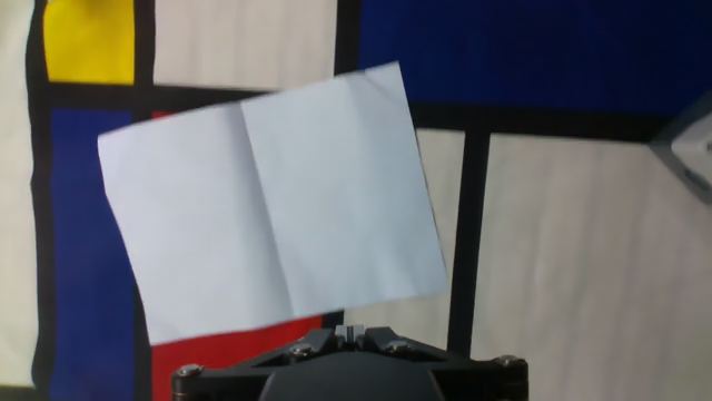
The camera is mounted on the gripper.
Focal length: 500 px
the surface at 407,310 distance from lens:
45.9 centimetres
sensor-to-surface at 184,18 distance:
44.9 centimetres
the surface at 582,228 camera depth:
43.1 centimetres
